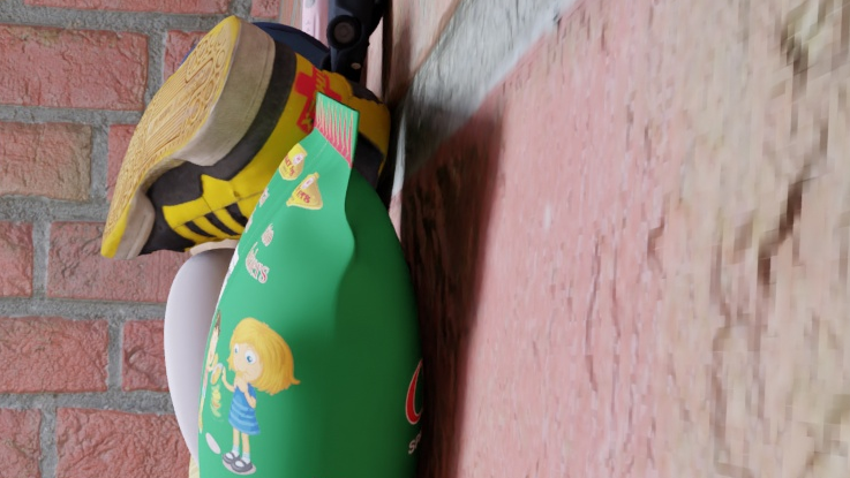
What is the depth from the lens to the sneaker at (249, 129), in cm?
61.6
